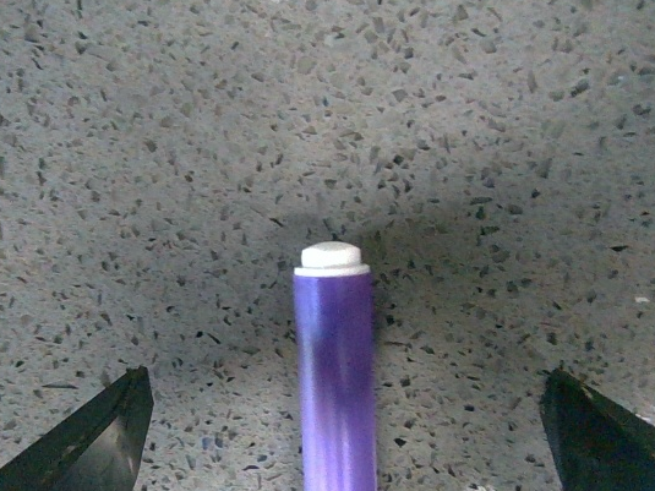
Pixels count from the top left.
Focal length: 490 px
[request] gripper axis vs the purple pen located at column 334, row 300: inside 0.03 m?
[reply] yes
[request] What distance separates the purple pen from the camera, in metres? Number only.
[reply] 0.099
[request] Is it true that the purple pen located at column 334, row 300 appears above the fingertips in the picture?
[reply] yes
